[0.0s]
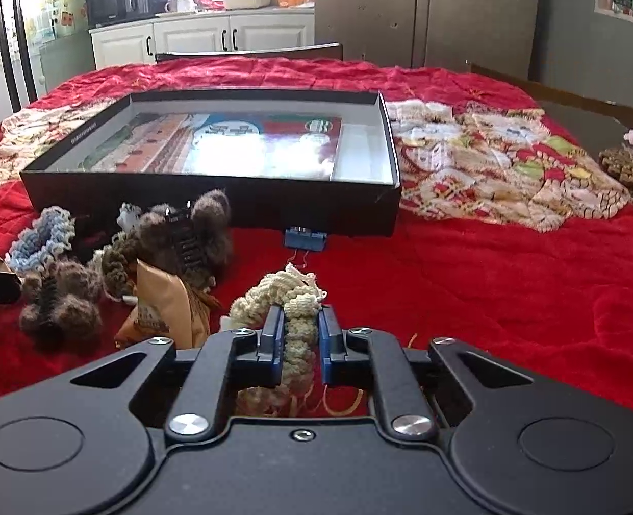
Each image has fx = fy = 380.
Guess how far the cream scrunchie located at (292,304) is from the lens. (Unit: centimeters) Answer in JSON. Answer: {"estimate_cm": 14.0}
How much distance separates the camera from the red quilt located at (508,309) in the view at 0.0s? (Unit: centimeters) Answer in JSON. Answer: {"estimate_cm": 20.9}
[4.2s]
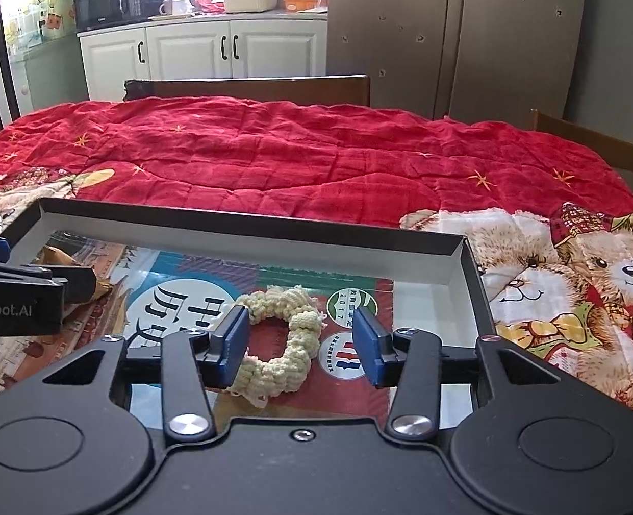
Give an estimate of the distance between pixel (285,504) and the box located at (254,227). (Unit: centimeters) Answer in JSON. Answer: {"estimate_cm": 20.2}
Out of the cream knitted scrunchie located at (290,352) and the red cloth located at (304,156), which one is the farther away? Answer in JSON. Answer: {"estimate": "red cloth"}
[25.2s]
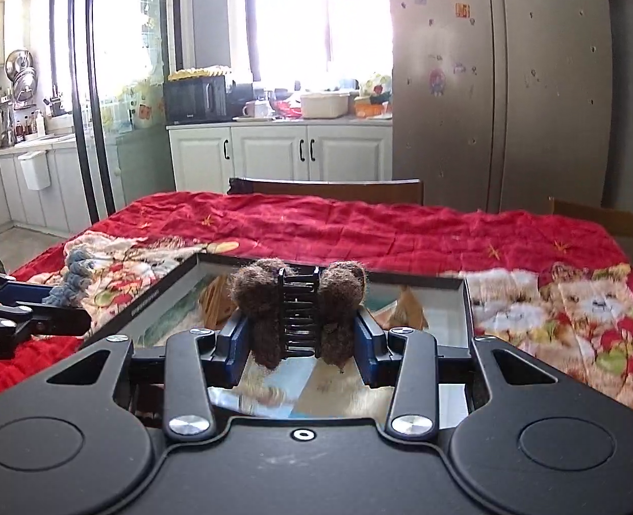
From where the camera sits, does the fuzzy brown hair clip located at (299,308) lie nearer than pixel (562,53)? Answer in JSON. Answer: {"estimate": true}
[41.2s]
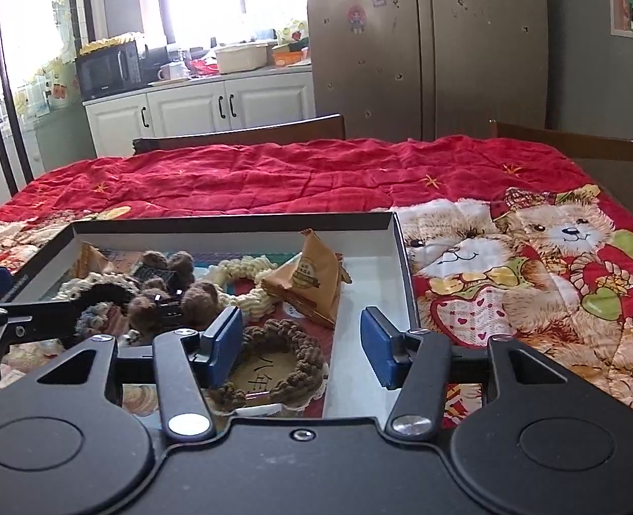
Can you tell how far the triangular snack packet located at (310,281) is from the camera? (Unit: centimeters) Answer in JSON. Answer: {"estimate_cm": 23.4}
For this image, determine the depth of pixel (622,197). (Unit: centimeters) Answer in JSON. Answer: {"estimate_cm": 39.1}
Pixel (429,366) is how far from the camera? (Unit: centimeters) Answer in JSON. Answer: {"estimate_cm": 8.0}
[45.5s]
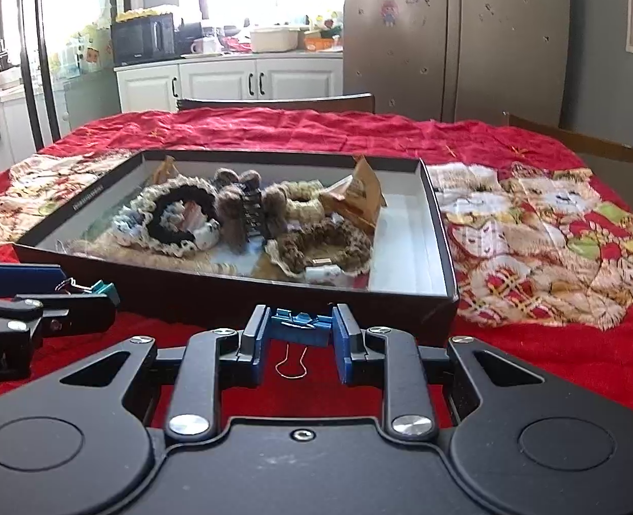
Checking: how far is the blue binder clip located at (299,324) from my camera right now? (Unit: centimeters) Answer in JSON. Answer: {"estimate_cm": 13.0}
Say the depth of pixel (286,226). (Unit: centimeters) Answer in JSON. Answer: {"estimate_cm": 28.5}
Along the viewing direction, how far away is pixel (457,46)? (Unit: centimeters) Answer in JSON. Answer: {"estimate_cm": 118.5}
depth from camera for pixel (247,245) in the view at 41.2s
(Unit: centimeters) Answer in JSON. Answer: {"estimate_cm": 31.7}
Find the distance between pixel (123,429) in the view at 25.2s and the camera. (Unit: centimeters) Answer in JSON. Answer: {"estimate_cm": 5.2}
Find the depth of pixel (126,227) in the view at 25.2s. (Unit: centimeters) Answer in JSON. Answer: {"estimate_cm": 64.4}
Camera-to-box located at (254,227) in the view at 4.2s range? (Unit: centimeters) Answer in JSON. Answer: {"estimate_cm": 23.5}
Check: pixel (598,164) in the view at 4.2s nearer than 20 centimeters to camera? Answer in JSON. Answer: {"estimate": false}
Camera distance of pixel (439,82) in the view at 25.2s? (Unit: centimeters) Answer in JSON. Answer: {"estimate_cm": 124.7}
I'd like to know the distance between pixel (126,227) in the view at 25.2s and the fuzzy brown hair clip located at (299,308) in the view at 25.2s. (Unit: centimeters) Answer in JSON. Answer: {"estimate_cm": 62.0}
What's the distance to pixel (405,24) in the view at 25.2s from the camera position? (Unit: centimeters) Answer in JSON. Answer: {"estimate_cm": 118.3}
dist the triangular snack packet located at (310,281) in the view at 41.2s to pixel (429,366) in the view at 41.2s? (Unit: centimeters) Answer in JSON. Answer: {"estimate_cm": 15.7}
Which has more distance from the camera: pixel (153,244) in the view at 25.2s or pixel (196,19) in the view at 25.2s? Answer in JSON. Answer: {"estimate": "pixel (196,19) in the view at 25.2s"}
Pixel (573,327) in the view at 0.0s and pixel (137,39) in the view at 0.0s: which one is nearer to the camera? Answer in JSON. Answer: {"estimate": "pixel (573,327) in the view at 0.0s"}
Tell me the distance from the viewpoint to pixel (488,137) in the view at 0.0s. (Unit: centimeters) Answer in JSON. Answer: {"estimate_cm": 40.4}
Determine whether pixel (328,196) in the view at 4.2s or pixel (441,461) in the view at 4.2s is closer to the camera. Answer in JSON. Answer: {"estimate": "pixel (441,461) in the view at 4.2s"}
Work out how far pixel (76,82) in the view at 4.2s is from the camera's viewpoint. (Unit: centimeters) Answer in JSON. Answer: {"estimate_cm": 168.9}
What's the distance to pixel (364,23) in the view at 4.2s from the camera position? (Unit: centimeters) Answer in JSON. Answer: {"estimate_cm": 106.0}
